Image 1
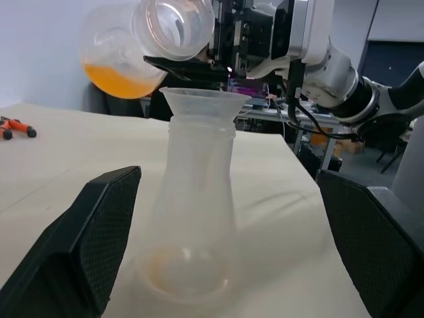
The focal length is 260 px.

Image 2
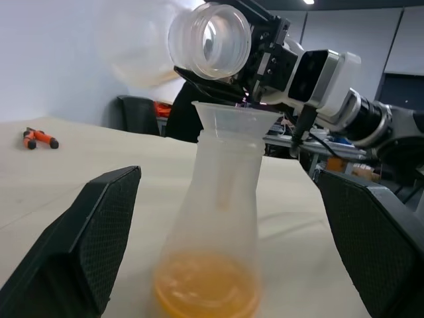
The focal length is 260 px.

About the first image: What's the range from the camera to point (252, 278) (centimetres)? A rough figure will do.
23 centimeters.
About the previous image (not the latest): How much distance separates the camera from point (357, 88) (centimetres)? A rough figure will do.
31 centimeters.
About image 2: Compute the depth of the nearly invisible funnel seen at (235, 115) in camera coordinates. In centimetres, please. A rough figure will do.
16 centimeters.
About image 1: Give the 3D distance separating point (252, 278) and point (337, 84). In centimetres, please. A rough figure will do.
22 centimeters.
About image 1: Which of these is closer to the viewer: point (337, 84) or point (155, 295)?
Point (155, 295).
